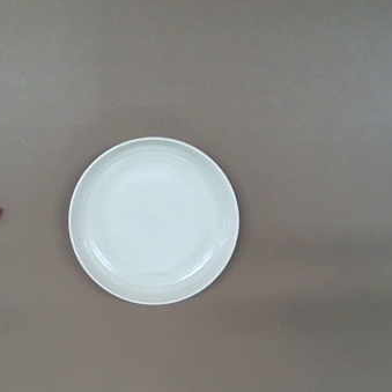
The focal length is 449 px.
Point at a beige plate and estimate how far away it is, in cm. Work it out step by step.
Pixel: (153, 221)
Edge pixels: (68, 221), (238, 221)
Apparent size = 238 - 68 = 170 px
Actual size ~ 19.9 cm
Distance from the camera = focal length * actual size / apparent size = 449 * 19.9 / 170 = 52.6 cm
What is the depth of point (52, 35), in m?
0.50
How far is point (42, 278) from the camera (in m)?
0.57
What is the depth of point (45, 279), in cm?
56.8
